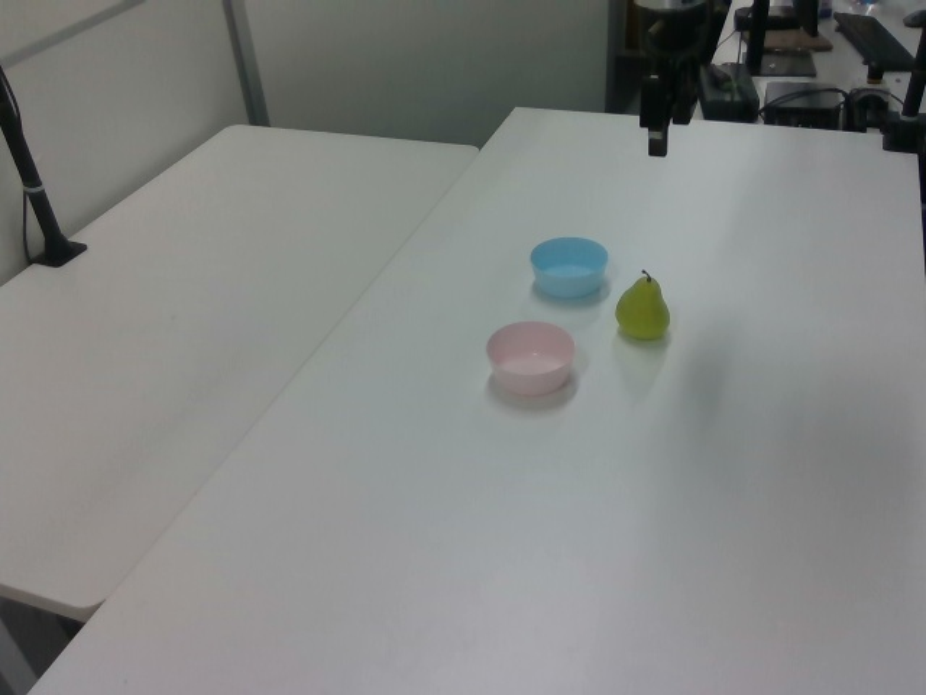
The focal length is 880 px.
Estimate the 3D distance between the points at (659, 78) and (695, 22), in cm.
7.0
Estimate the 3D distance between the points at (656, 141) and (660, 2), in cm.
15.6
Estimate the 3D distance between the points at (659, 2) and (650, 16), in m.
0.030
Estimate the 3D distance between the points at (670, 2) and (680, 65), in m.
0.094
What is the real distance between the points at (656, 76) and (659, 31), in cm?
4.8
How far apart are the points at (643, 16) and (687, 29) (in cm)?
5.3
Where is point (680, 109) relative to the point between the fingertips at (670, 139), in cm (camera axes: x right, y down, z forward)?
1.7, -4.2, 1.7
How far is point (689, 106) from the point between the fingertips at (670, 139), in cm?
5.1
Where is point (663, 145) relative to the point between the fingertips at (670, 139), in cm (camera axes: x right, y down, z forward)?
-1.9, 1.8, -4.6
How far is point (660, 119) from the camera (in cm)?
100.1
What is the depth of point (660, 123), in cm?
100.3
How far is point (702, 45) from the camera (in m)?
0.997
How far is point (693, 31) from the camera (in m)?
0.976
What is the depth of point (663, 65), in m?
0.999
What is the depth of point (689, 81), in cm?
105.9
